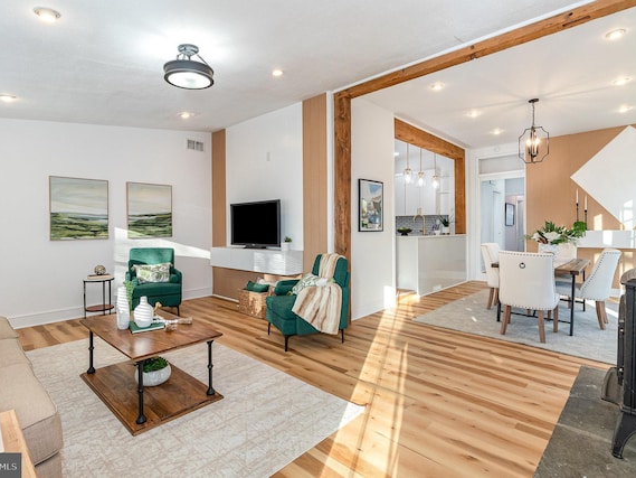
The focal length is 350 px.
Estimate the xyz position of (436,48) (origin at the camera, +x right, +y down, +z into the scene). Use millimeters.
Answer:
(1102, -1778, 3349)

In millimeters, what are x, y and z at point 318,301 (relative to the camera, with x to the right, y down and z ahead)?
(-6, 638, 3592)

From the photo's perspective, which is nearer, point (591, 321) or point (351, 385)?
point (351, 385)

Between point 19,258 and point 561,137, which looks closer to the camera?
point 19,258

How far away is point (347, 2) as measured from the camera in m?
2.52

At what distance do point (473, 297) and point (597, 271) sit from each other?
7.18 ft

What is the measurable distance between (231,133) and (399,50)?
3319mm

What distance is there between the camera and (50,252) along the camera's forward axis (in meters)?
4.62

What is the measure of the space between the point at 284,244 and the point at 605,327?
4005 millimetres

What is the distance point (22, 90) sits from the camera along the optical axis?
11.6 ft

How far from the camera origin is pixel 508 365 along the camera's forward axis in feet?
10.6

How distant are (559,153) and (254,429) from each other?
23.8 ft

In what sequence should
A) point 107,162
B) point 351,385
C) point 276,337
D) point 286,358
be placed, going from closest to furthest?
point 351,385
point 286,358
point 276,337
point 107,162

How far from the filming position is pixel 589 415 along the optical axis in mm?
2400

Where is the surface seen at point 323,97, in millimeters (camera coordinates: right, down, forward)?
(62, -1762, 4410)

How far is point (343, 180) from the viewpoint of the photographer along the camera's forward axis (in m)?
4.45

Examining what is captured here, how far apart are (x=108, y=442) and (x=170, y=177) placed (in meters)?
4.49

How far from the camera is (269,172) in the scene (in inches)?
206

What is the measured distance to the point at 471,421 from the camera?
2317 millimetres

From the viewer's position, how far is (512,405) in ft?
8.28

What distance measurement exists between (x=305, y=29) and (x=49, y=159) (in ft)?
13.1

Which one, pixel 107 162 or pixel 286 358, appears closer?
pixel 286 358

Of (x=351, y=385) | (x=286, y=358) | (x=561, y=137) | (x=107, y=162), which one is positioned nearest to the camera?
(x=351, y=385)
